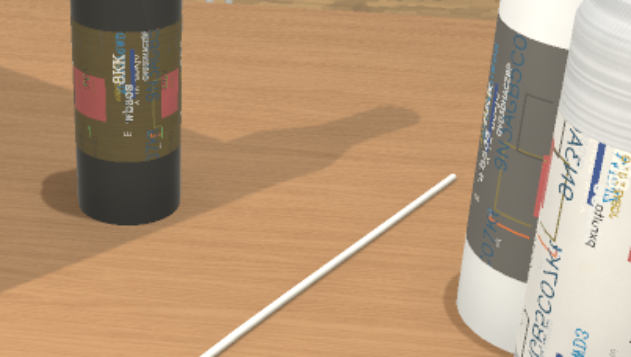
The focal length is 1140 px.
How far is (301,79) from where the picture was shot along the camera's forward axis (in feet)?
2.79

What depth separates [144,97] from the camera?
1.992ft

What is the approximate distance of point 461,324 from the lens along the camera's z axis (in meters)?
0.57

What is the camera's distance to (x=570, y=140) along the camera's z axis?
42.7cm

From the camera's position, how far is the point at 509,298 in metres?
0.54

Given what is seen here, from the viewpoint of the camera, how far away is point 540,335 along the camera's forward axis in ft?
1.52

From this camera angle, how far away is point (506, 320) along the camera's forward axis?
1.804 ft
